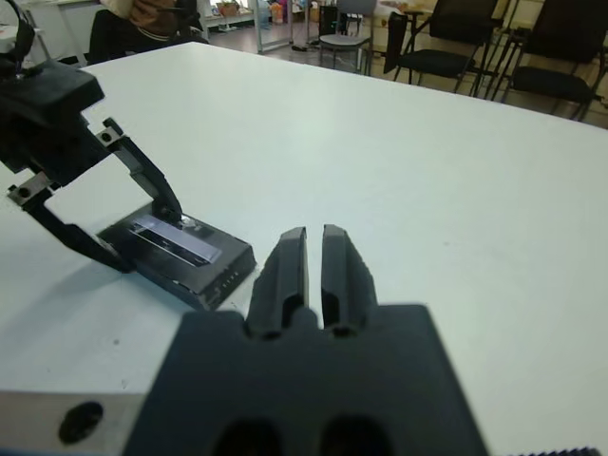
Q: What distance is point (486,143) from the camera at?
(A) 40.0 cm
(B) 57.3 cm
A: A
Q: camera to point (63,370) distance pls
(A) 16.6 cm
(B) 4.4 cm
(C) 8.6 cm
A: A
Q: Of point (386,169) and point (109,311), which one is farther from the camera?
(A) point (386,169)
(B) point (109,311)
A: A
